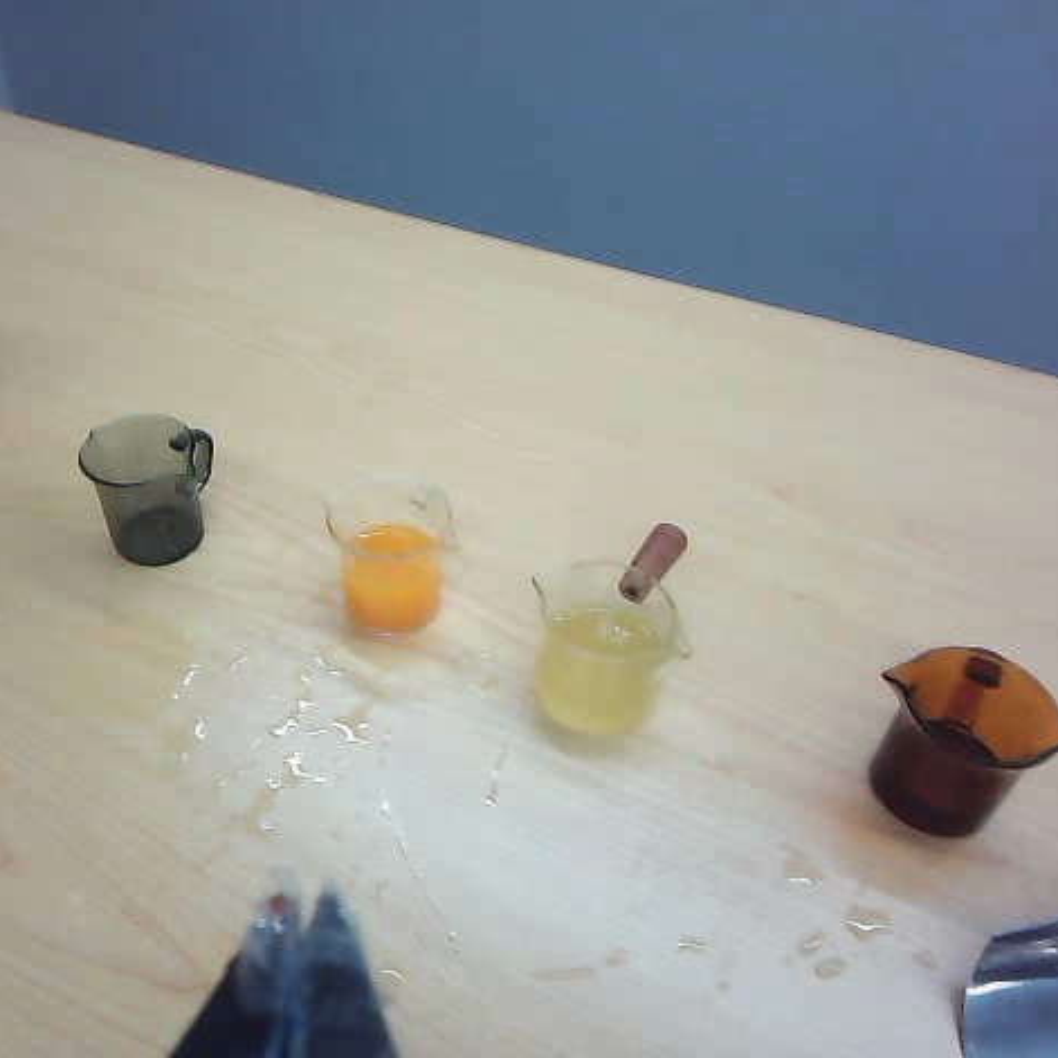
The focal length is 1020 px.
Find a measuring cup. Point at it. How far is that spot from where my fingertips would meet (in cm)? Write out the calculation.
Where the fingertips would meet: pixel (308, 913), depth ≈ 9.6 cm
Measuring cup: pixel (607, 643), depth ≈ 46.2 cm
Ahead = object depth - fingertip depth = 46.2 - 9.6 = 36.6 cm
Right of the fingertips ≈ 10.1 cm
Down from the fingertips ≈ 2.1 cm
Distance = √(ahead² + right² + down²) = √(36.6² + 10.1² + 2.1²) = 38.0 cm
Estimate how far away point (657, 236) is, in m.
1.579
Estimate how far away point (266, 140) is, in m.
1.923
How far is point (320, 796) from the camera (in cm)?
44.7
